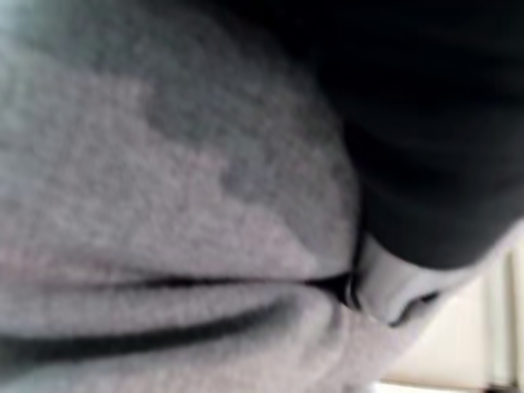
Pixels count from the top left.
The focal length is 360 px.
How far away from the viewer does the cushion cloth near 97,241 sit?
In camera coordinates, the cushion cloth near 97,241 has a depth of 6.5 cm.
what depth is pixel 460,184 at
Pixel 460,184 is at a depth of 6.5 cm.
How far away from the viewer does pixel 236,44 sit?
Pixel 236,44 has a depth from the camera of 7.0 cm.
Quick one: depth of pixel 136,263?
Along the camera's viewing axis, pixel 136,263 is 6.8 cm out.
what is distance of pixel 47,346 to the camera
The depth at pixel 47,346 is 6.5 cm.
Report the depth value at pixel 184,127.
The distance between the lens and pixel 184,127 is 6.9 cm.
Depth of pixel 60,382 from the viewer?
The distance from the camera to pixel 60,382 comes out to 6.2 cm.
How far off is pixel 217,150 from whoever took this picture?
The distance from the camera to pixel 217,150 is 7.0 cm.
